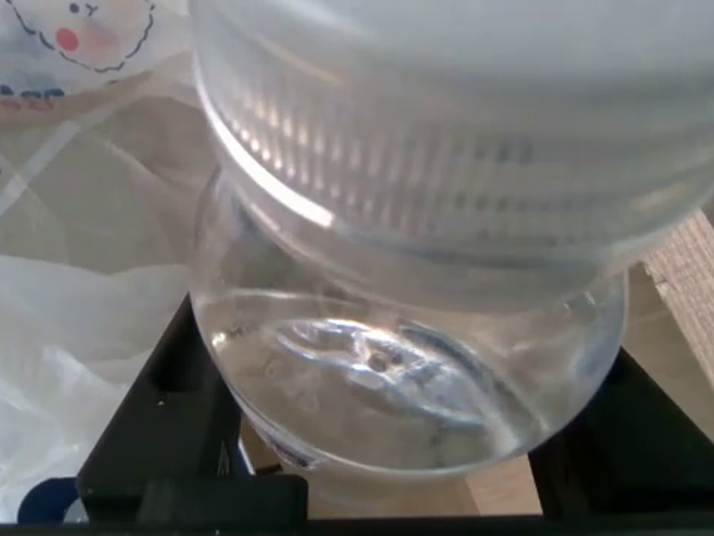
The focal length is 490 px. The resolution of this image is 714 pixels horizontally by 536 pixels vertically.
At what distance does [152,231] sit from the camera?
30.3 centimetres

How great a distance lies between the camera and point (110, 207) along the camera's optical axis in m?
0.295

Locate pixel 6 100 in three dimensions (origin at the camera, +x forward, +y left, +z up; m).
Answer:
(0.264, 0.203, 0.097)

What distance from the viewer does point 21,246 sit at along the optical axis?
254 mm

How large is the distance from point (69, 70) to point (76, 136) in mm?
41

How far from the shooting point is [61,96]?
0.293 m

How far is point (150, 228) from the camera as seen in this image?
30.3 centimetres

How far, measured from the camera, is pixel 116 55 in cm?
31.7

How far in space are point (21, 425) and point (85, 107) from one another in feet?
0.804

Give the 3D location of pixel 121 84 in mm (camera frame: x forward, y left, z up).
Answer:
(325, 165, 129)

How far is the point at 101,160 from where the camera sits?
0.304m

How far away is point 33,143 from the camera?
0.279 meters

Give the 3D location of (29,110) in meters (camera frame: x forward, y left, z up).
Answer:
(0.277, 0.198, 0.095)

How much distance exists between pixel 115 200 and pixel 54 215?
0.037m

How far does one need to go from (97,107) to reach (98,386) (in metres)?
0.233

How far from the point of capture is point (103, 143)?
30.8 centimetres

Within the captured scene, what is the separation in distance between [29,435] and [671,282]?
0.717 feet
